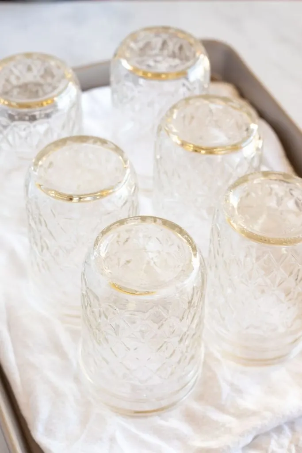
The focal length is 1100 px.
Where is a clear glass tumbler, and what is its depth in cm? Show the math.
Location: (143, 315)
Endpoints: (138, 413), (147, 216)
Size in the image = √((147 - 138)² + (413 - 216)²) = 197 px
Real size ≈ 11.2 cm
Distance from the camera = focal length × real size / size in the image = 1100 × 11.2 / 197 = 62.5 cm
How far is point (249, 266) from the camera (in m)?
0.65
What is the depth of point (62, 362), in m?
0.66
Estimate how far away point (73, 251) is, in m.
0.68
